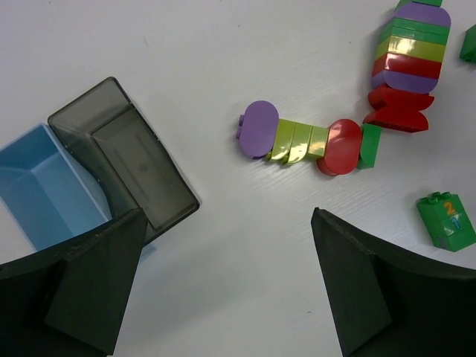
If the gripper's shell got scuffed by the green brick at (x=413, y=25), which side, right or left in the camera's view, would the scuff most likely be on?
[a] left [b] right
b
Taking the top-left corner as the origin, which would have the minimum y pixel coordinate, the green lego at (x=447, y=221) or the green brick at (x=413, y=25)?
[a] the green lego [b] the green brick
b
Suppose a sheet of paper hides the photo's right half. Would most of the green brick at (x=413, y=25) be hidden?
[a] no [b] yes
b
